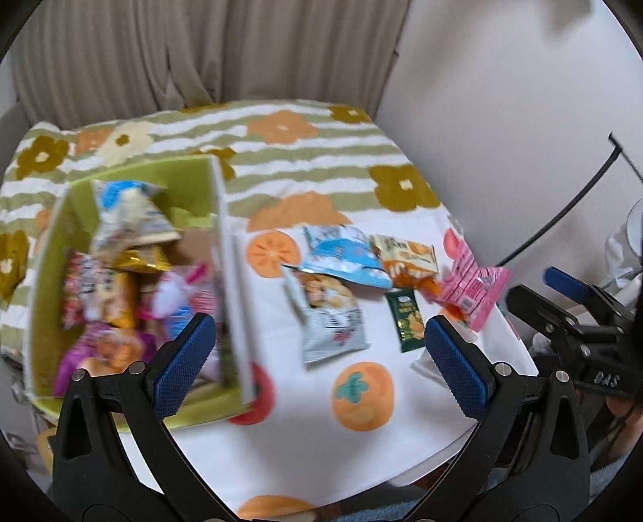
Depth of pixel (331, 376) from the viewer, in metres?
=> 0.284 meters
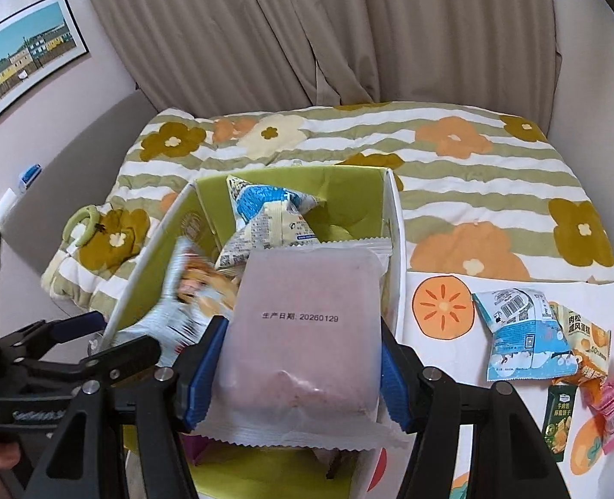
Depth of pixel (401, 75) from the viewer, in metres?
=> 0.954 meters
